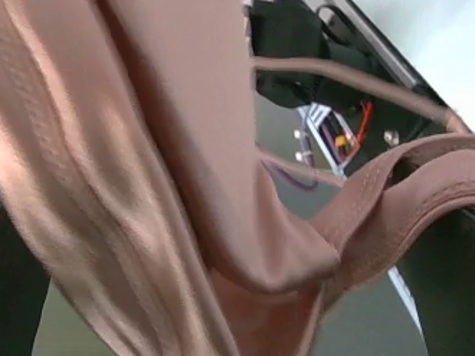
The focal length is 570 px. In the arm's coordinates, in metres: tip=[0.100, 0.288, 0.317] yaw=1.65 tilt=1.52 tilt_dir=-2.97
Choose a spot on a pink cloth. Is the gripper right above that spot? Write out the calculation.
Pink cloth: pixel (127, 134)
Going straight down, the gripper lands: right of the image
Offset right in the image ~ 0.049 m, ignoring height (the point only appears left of the landing spot because of the viewpoint)
Offset up in the image ~ -0.026 m
Image right, in the arm's axes = (cos(yaw), sin(yaw)) = (cos(1.65), sin(1.65)) = (-0.079, 0.997)
Image up, in the arm's axes = (-sin(yaw), cos(yaw)) = (-0.997, -0.079)
Move = offset right * image right + offset up * image up = 0.049 * (-0.079, 0.997) + (-0.026) * (-0.997, -0.079) = (0.022, 0.051) m
New position = tip + move = (0.100, 0.288) + (0.022, 0.051) = (0.122, 0.339) m
Length of the move = sqrt(0.022**2 + 0.051**2) = 0.056 m
Lined up (within 0.02 m)? 0.056 >= 0.02, so no
